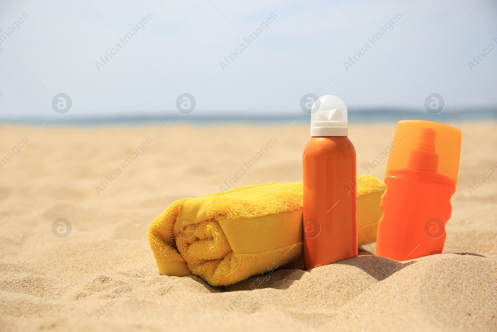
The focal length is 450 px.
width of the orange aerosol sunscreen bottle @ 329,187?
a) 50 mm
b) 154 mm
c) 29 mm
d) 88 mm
a
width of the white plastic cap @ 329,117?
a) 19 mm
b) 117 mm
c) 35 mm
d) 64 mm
c
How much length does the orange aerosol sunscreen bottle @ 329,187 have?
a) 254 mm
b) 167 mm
b
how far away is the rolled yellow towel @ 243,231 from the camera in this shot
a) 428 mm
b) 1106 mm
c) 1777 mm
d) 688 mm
a
